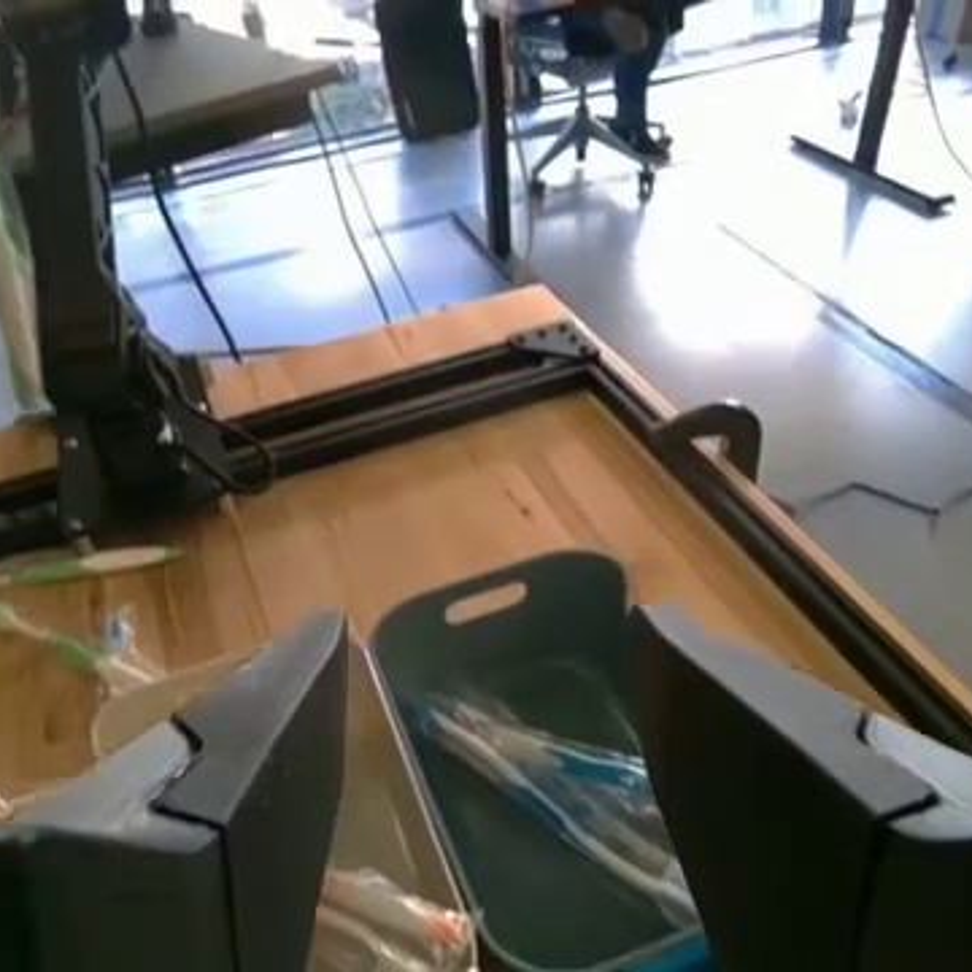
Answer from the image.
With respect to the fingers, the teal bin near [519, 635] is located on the right.
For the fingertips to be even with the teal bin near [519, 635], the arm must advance 33.5 cm.
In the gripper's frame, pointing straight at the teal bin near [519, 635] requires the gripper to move down.
